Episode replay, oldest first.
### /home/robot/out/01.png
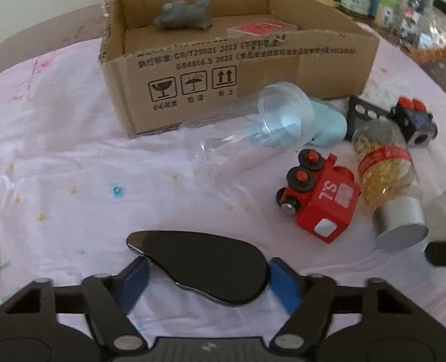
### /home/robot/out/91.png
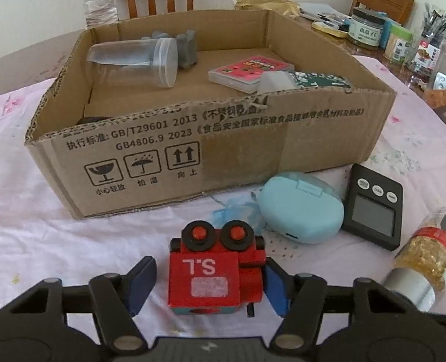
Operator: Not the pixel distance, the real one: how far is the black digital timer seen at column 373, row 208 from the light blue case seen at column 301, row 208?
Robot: approx 67 mm
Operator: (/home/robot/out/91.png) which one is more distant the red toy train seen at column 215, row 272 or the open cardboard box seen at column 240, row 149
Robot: Probably the open cardboard box.
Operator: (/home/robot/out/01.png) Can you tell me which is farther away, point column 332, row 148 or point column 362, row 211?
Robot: Point column 332, row 148, it's more distant.
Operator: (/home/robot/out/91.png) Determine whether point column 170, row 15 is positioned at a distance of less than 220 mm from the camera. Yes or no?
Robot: no
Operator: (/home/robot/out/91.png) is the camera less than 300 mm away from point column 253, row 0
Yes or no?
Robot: no
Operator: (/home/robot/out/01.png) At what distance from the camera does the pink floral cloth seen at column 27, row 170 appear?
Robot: 195 mm or so.
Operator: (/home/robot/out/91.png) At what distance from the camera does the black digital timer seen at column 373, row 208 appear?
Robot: Approximately 185 mm.
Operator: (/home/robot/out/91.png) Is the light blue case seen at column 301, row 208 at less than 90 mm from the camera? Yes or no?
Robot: no
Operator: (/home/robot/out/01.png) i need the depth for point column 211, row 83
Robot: Its depth is about 203 mm.
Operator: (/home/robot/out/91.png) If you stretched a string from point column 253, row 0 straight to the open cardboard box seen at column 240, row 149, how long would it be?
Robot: Best guess: 436 mm.
